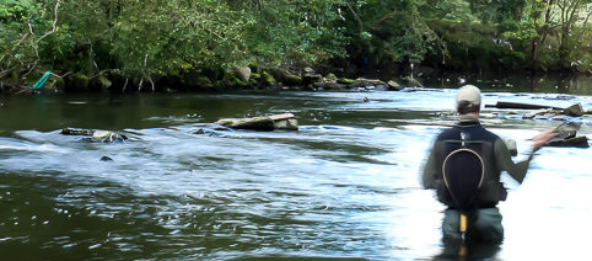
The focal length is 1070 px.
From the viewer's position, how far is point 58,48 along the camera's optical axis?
32506 millimetres

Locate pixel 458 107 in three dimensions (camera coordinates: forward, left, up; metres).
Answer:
(8.52, -1.24, 0.18)

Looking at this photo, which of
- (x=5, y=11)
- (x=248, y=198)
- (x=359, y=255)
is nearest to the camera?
(x=359, y=255)

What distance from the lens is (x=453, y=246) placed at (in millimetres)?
9344

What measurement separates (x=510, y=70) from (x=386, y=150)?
158ft

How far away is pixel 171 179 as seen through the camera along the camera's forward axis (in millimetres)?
13923

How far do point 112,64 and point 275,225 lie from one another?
2661 cm

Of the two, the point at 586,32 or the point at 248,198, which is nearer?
the point at 248,198

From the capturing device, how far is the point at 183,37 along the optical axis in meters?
33.1

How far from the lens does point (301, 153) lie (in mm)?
17631

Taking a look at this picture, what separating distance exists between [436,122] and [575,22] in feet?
182

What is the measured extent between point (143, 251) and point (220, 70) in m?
31.4

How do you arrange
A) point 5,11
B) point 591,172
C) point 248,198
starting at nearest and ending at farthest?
point 248,198
point 591,172
point 5,11

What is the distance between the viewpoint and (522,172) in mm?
8509

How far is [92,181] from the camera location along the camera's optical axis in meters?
13.4

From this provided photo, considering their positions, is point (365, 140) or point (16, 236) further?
point (365, 140)

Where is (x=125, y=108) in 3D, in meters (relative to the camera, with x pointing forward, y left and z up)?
(27.50, 4.39, 0.56)

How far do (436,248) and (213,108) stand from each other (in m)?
19.3

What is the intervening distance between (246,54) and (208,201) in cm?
2694

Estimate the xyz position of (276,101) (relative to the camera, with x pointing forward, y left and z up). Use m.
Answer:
(33.22, 0.60, 0.89)

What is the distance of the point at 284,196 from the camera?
41.8 ft

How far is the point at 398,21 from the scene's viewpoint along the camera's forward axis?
54098mm

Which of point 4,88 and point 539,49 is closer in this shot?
point 4,88
